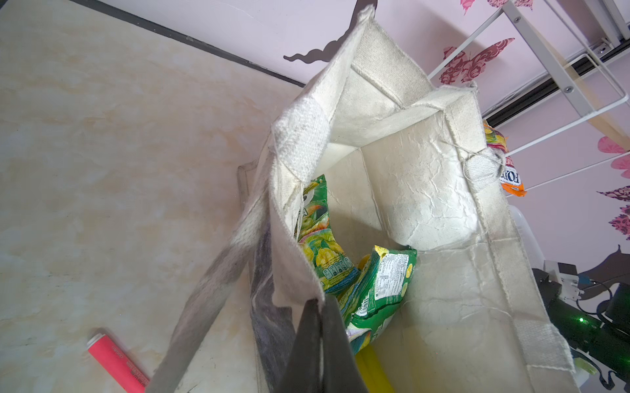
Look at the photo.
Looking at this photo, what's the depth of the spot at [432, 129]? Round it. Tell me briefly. It's about 0.24 metres away.
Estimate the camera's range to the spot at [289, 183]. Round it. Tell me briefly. Maybe 0.11 metres.
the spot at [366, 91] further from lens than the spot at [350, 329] No.
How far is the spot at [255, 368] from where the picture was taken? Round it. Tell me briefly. 0.28 metres.
